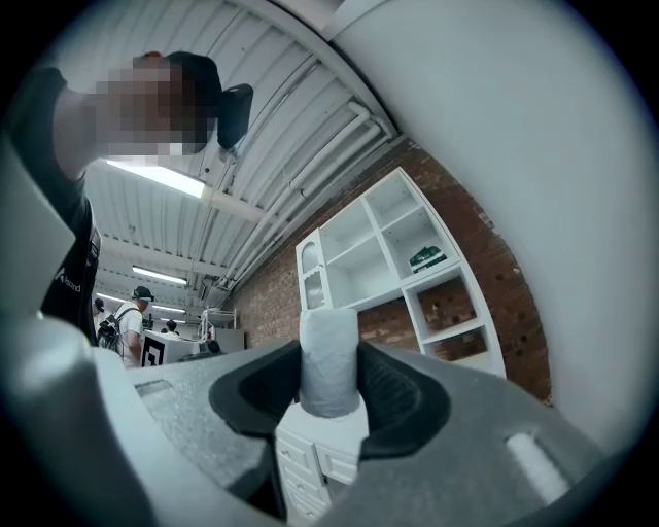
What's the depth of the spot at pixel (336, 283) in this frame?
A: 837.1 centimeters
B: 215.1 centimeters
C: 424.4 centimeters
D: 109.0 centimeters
D: 109.0 centimeters
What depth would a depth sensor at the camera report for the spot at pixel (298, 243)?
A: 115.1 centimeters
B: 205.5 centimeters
B: 205.5 centimeters
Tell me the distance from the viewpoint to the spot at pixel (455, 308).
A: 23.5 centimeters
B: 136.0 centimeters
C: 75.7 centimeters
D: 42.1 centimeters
C: 75.7 centimeters
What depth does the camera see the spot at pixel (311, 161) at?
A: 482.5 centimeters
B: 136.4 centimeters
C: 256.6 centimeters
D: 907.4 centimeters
B: 136.4 centimeters
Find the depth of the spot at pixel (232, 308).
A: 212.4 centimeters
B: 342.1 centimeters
B: 342.1 centimeters
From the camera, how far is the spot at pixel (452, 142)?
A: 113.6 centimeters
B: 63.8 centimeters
B: 63.8 centimeters
